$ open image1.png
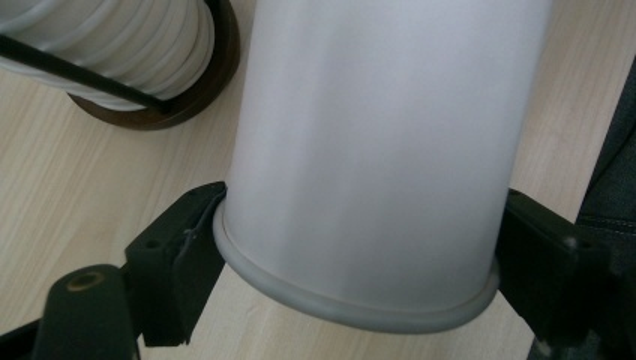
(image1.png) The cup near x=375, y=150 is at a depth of 2.3in.
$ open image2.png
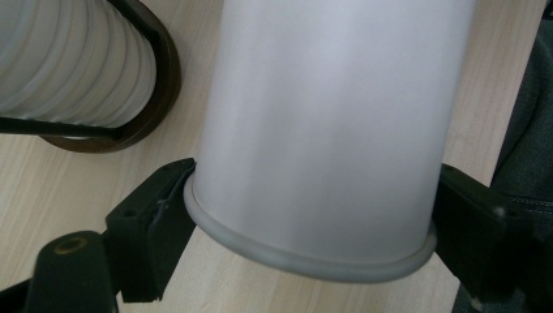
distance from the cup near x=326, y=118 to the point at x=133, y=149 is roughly 6.6in
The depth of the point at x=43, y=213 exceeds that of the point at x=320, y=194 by 5.0in.
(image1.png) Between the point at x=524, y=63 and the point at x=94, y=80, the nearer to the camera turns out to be the point at x=524, y=63.
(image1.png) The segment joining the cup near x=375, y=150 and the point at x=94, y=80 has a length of 4.9in.
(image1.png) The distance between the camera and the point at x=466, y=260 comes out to 2.6in.
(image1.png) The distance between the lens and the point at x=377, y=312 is 2.5in.
